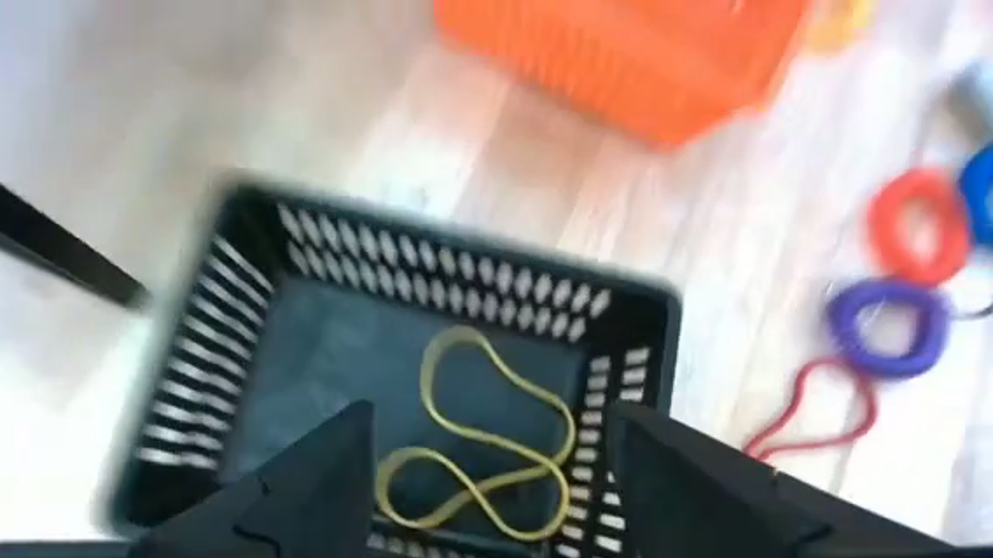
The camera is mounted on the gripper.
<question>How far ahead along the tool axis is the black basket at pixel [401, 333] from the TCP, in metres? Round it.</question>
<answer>0.12 metres along the approach axis.</answer>
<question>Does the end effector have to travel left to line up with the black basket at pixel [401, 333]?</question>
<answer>yes</answer>
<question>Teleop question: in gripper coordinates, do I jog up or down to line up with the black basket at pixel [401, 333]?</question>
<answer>You'd move down.</answer>
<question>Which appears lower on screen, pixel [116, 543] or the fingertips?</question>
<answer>In the picture, pixel [116, 543] appears lower than the fingertips.</answer>
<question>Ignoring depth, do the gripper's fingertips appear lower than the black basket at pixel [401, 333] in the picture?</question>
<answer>Yes.</answer>
